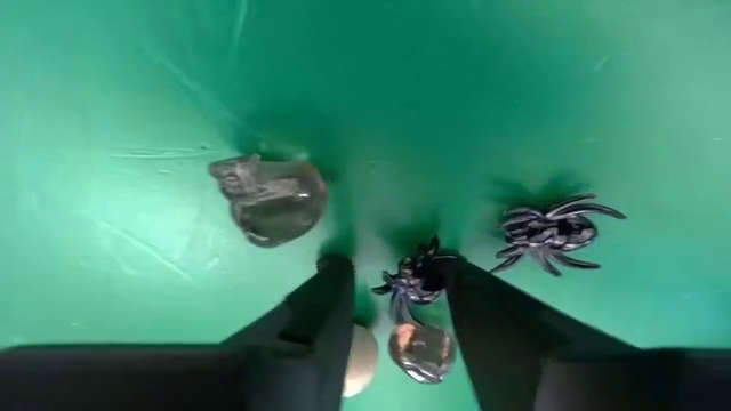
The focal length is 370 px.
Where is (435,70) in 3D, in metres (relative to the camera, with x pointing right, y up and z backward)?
(0.014, 0.029, -0.078)

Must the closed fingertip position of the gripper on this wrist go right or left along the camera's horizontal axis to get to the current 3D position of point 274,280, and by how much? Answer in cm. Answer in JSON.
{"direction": "left", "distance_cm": 3.9}

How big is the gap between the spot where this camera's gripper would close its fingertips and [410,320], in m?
0.017

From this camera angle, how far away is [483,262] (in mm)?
105

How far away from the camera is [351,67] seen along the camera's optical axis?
0.078 meters

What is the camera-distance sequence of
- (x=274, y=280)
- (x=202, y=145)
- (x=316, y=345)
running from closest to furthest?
(x=316, y=345), (x=202, y=145), (x=274, y=280)

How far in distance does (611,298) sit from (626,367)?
0.085 m

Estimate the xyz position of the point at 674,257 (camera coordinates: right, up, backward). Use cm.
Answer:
(8.5, -1.4, -10.3)

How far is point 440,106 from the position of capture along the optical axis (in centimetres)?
8.2

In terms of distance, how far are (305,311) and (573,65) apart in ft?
0.244

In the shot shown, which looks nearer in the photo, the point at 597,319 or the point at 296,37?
the point at 296,37

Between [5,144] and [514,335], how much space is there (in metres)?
0.121

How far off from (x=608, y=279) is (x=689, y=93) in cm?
5.4

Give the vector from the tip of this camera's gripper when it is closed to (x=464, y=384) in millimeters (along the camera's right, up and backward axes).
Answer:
(23, -44, -22)

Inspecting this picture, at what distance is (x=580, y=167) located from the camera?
89 mm

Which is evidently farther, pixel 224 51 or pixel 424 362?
pixel 424 362

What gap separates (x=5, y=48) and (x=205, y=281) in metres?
0.070

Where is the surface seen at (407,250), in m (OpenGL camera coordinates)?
(0.010, -0.012, -0.103)

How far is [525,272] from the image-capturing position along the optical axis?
10.7cm

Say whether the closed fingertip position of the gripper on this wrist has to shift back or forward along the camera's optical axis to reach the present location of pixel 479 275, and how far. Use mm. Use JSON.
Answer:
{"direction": "back", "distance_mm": 22}

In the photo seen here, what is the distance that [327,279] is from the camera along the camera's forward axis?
0.086 m

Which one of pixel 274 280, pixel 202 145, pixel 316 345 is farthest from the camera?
pixel 274 280

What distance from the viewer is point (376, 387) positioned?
132 millimetres

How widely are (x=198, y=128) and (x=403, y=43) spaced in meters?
0.050

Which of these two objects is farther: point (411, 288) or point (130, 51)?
point (411, 288)

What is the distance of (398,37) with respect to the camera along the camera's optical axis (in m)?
0.075

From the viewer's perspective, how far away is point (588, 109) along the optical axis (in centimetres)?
8.2
